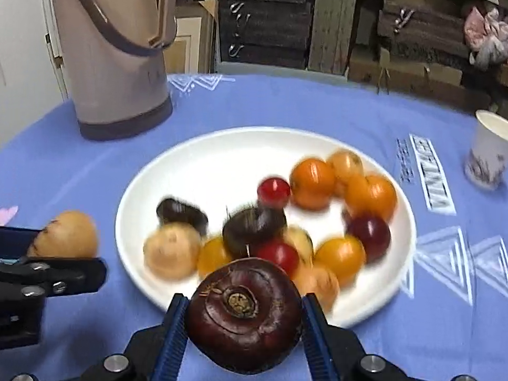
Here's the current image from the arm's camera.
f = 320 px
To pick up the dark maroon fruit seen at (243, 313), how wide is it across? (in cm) 4.1 cm
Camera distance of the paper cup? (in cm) 28.2 cm
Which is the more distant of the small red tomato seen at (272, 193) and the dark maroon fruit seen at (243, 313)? the small red tomato
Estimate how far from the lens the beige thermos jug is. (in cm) 31.5 cm
